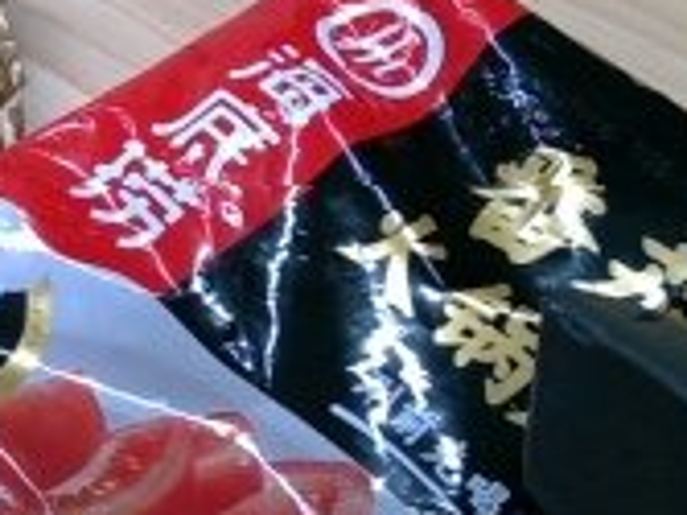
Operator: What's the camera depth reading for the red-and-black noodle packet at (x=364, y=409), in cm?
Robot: 14.5 cm
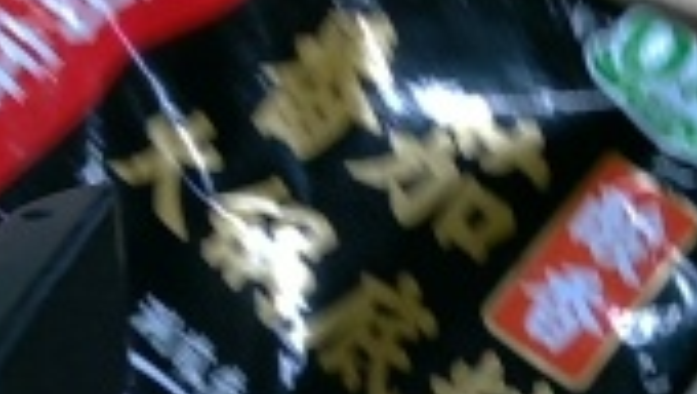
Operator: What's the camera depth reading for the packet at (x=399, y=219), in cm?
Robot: 12.9 cm
